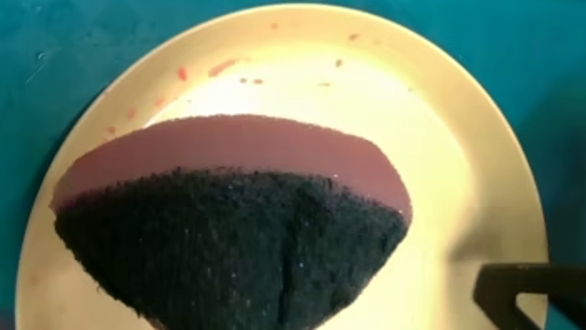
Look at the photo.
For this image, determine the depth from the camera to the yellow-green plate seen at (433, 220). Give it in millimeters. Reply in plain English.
The yellow-green plate seen at (433, 220) has a depth from the camera of 212 mm.
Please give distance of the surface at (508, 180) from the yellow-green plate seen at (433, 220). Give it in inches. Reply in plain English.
A string stretched from the surface at (508, 180) to the yellow-green plate seen at (433, 220) would measure 1.3 in.
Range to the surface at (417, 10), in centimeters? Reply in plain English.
The surface at (417, 10) lies at roughly 21.7 cm from the camera.
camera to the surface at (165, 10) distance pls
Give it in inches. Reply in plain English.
In camera coordinates, the surface at (165, 10) has a depth of 7.0 in.
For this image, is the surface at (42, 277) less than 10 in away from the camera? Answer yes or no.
yes
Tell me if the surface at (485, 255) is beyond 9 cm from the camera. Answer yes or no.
yes
